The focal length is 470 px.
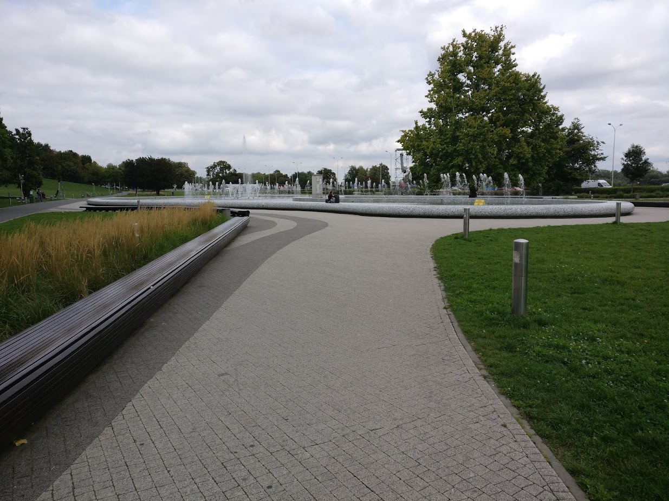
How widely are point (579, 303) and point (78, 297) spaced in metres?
6.58

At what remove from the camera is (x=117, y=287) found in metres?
6.32

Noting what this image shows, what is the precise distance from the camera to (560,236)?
42.5 ft

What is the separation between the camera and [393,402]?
3701 millimetres

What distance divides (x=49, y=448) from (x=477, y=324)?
443 cm

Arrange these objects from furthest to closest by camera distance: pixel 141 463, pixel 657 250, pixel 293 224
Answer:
pixel 293 224 > pixel 657 250 > pixel 141 463

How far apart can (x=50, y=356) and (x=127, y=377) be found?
76 centimetres

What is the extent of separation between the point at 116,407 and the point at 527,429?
10.2 ft

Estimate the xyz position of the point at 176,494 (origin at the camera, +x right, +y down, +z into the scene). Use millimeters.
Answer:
(-892, 1380, 2650)

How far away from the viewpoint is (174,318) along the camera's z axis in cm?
618

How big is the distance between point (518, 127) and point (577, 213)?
14.3 meters

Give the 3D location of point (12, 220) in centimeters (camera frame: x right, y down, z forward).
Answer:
(-1700, -159, 2481)

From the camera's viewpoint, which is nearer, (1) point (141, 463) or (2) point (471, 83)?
(1) point (141, 463)

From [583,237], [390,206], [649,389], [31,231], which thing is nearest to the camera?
[649,389]

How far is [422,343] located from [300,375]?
1520 mm

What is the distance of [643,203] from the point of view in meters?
31.8

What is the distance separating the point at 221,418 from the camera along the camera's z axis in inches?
137

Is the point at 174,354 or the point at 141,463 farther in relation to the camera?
the point at 174,354

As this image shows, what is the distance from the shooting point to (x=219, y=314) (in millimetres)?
6344

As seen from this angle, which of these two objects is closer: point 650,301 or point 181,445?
point 181,445

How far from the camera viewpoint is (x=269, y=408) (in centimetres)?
363

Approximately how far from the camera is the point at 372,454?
3.00m

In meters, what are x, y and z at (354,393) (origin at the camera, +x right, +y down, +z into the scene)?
(0.16, 1.18, 3.89)
